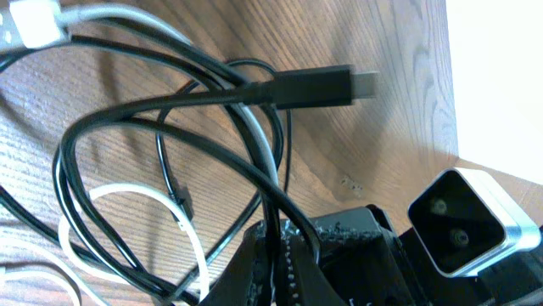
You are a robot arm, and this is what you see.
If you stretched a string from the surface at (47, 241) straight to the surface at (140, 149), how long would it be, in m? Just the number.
0.081

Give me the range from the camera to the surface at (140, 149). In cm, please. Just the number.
19.3

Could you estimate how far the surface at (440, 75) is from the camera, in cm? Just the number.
49.7

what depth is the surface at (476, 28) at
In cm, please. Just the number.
43.5

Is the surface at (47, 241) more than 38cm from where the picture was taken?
nope

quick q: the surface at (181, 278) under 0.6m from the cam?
yep

